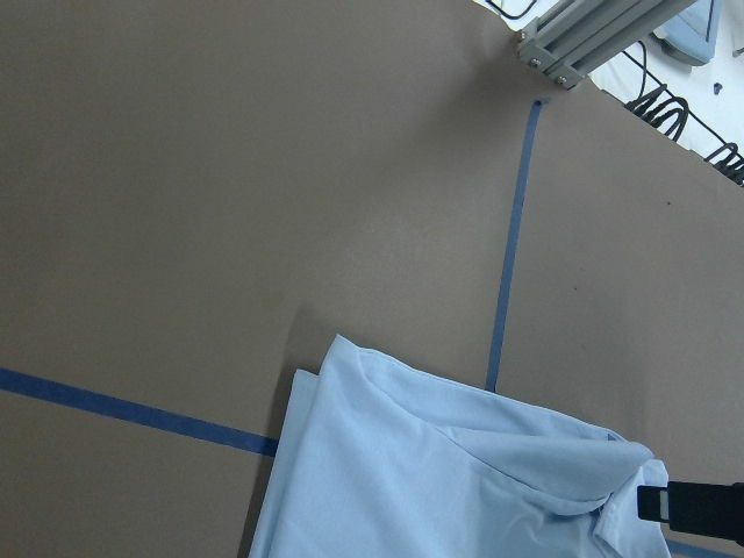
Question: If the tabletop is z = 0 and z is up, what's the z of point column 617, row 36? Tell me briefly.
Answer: Point column 617, row 36 is 6.6 centimetres above the tabletop.

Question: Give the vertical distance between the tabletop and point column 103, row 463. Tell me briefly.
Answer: Relative to the tabletop, the height of point column 103, row 463 is 0.0 centimetres.

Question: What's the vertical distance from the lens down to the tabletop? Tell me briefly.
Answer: The lens's height over the tabletop is 33.0 centimetres.

